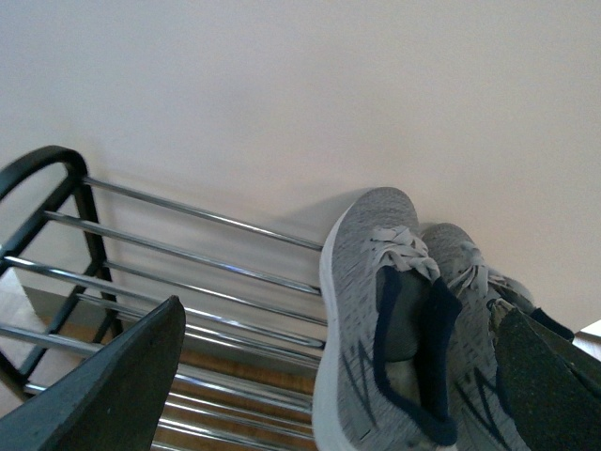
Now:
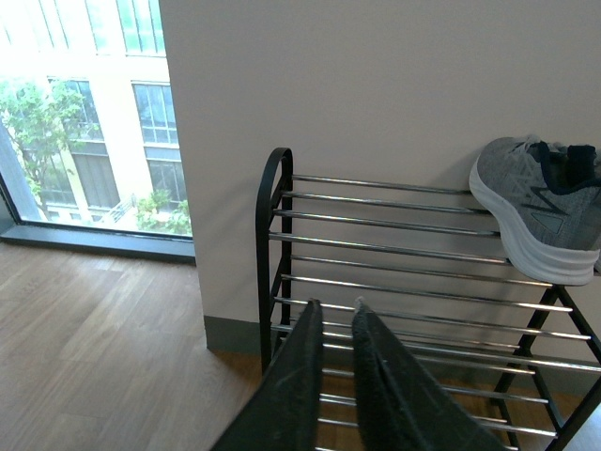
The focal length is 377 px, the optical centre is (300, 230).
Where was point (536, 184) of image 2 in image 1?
[365, 342]
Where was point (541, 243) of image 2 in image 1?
[341, 433]
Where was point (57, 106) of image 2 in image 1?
out of view
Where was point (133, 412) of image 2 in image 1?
out of view
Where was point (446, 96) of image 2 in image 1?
[319, 116]
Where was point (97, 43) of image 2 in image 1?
out of view
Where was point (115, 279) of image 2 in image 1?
out of view
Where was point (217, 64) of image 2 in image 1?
out of view
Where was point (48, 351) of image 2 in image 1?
out of view
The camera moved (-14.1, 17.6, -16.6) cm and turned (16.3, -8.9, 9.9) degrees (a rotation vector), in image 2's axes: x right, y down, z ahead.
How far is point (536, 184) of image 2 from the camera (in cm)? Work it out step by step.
Same point in image 1: (365, 342)
Lens distortion: small
Without the rotation = (365, 342) rotated by (-16.3, 8.9, -9.9) degrees = (474, 460)
Parallax in y = 460 - 184 = 276 px
Pixels from centre = 460 - 230 = 230 px
Depth = (focal length * move down - pixels from centre * move ahead) / parallax = (377 * 17.6 - 230 * (-16.6)) / 276 = (6635.2 - (-3818)) / 276 = 10453.2 / 276 = 37.9 cm
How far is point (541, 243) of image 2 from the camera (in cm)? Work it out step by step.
Same point in image 1: (341, 433)
Lens distortion: small
Without the rotation = (341, 433) rotated by (-16.3, 8.9, -9.9) degrees = (475, 595)
Parallax in y = 595 - 243 = 352 px
Pixels from centre = 595 - 230 = 365 px
Depth = (focal length * move down - pixels from centre * move ahead) / parallax = (377 * 17.6 - 365 * (-16.6)) / 352 = (6635.2 - (-6059)) / 352 = 12694.2 / 352 = 36.1 cm
